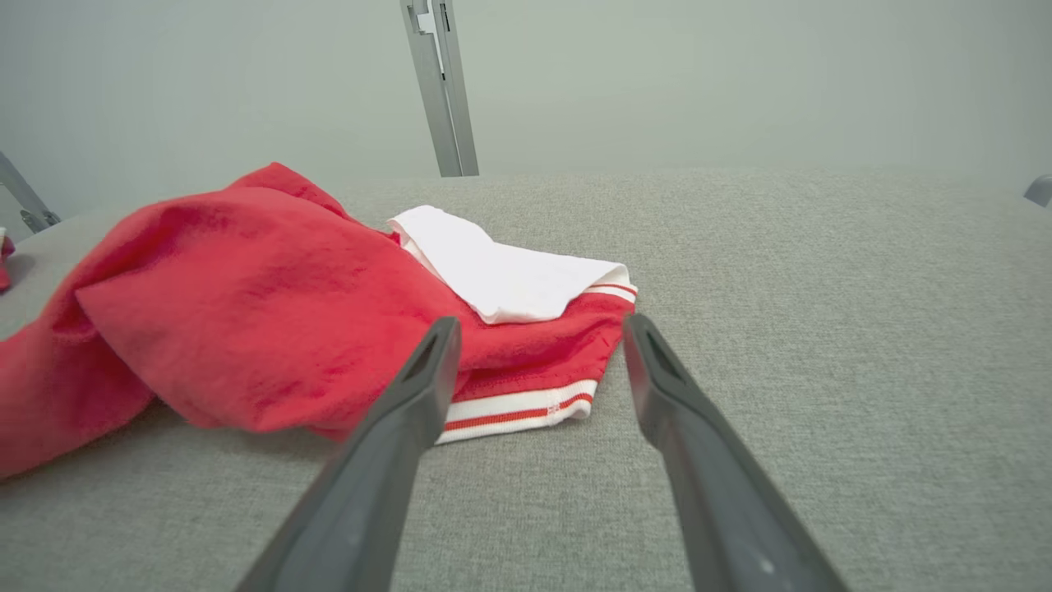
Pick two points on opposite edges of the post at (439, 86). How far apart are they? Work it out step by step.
Actual size ≈ 7.4 cm
Edges: (420, 91), (464, 82)
Size in the image = sqrt((464 - 420)^2 + (91 - 82)^2) = 45 px
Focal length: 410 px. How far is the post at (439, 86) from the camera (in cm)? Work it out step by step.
Distance = focal length * actual size / size in the image = 410 * 7.4 / 45 = 67.4 cm
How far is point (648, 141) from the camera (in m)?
0.653
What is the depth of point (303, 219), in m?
0.174
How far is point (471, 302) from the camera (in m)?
0.201
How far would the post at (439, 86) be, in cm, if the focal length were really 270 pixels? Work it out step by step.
Distance = focal length * actual size / size in the image = 270 * 7.4 / 45 = 44.4 cm
